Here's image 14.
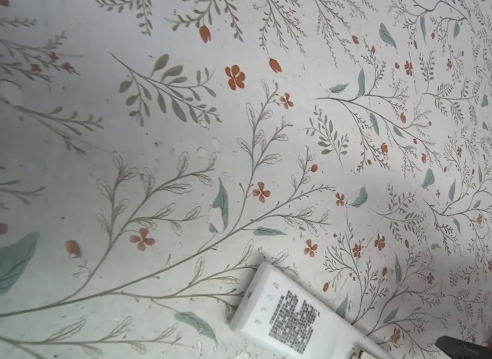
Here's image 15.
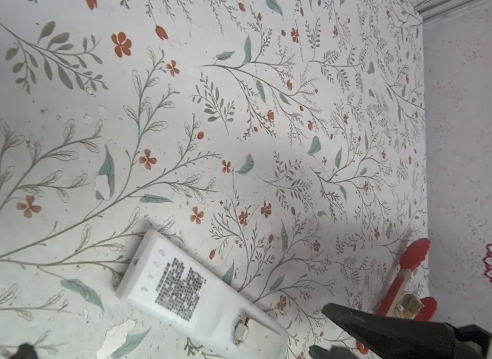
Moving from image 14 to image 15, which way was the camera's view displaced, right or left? Right
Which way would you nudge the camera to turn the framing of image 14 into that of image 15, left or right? Right
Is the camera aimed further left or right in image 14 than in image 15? Left
